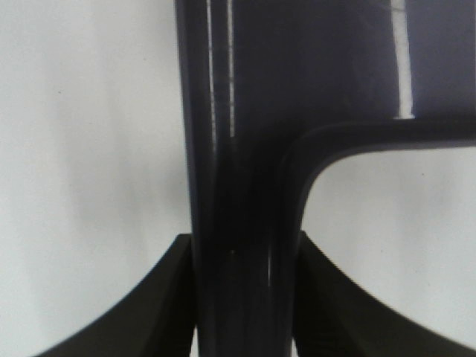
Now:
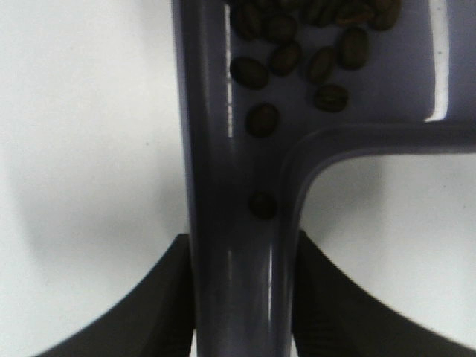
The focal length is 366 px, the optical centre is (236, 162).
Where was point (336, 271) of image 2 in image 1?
on the gripper
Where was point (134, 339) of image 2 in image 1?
on the gripper
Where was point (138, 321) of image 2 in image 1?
on the gripper
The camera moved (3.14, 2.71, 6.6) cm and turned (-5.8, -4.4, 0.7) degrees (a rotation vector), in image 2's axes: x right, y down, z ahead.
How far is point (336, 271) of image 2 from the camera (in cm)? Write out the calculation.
In image 1: it moves with the camera, so can't triangulate
Estimated depth ≈ 9.3 cm
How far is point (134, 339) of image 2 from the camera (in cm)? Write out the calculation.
In image 1: it moves with the camera, so can't triangulate
Estimated depth ≈ 6.4 cm
